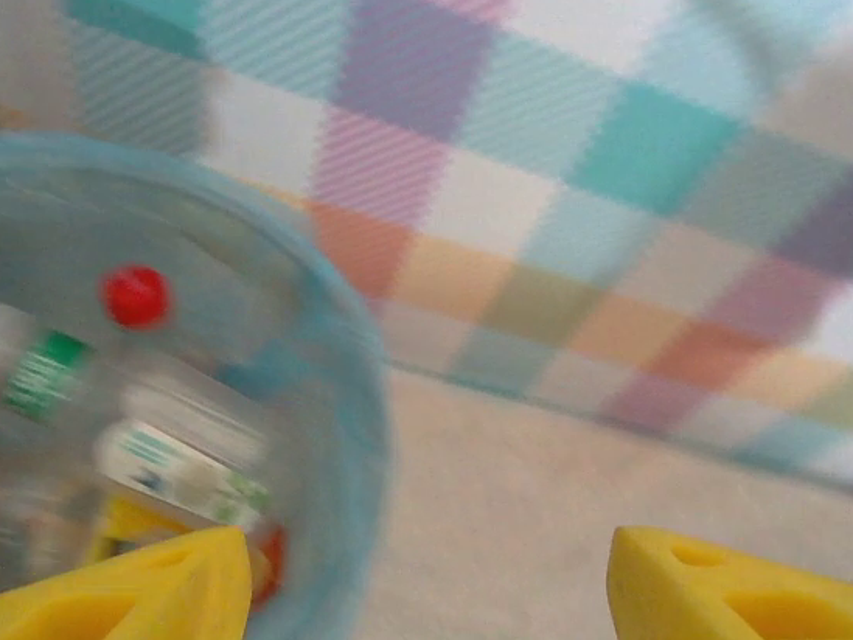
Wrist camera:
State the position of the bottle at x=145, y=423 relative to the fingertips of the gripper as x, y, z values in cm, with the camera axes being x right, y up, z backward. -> [-12.5, -0.7, -17.6]
